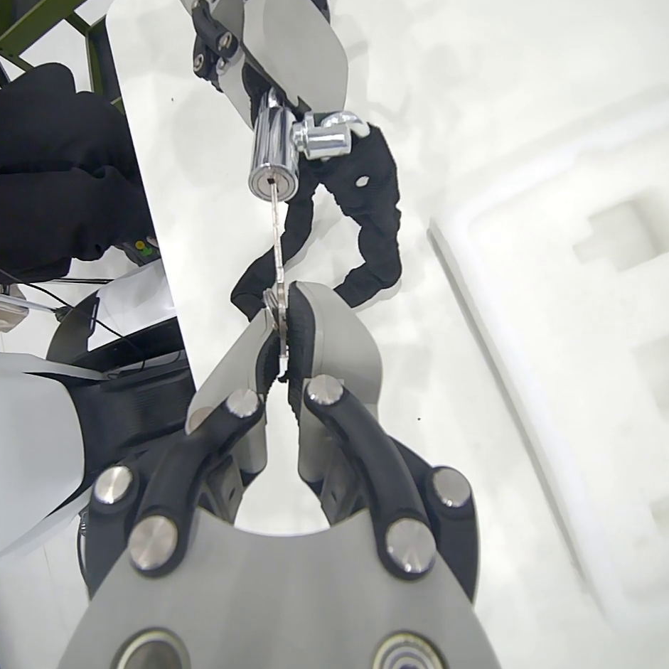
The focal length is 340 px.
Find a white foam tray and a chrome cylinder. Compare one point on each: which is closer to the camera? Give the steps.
White foam tray: at (606, 269), depth ~ 20.5 cm
Chrome cylinder: at (274, 157), depth ~ 13.1 cm
Comparison: 13.1 < 20.5
Closer: chrome cylinder
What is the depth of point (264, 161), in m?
0.13
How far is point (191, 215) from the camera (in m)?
0.37
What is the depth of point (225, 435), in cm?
7.6
